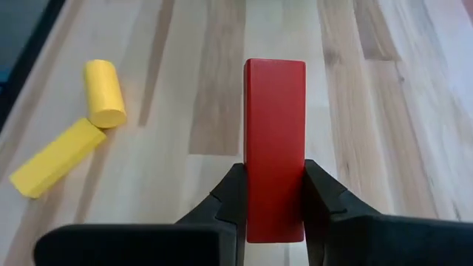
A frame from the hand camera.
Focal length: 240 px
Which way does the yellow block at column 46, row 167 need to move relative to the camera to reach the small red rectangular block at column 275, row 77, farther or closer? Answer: Closer.
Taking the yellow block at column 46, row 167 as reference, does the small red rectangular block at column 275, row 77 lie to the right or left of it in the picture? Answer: Right.
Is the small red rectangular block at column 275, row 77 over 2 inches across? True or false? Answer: False.
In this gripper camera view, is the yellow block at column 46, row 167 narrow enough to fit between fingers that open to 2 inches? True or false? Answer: True.
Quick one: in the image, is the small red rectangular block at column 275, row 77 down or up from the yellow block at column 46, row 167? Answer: Up.
